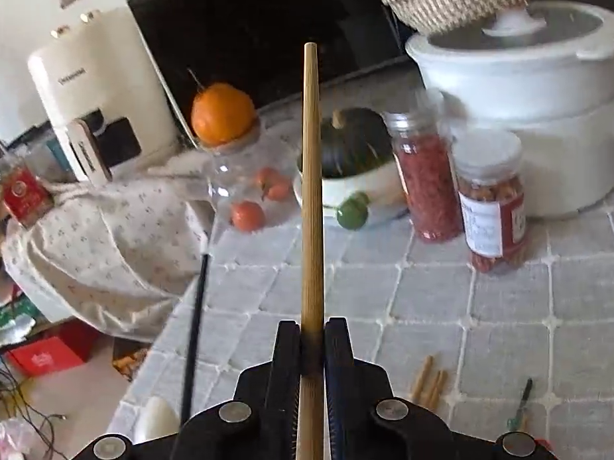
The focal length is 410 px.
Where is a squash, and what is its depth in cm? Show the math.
Position in the image: (221, 113)
Opposite edges: (193, 128), (250, 97)
Span in pixels = √((250 − 193)² + (128 − 97)²) = 65 px
Physical span ≈ 7.9 cm
Depth = focal length × physical span / span in pixels = 410 × 7.9 / 65 = 49.8 cm
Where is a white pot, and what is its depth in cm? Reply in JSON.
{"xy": [542, 73], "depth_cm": 27.1}
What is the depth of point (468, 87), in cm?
31.7
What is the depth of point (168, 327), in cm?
45.0
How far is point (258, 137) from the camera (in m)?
0.510
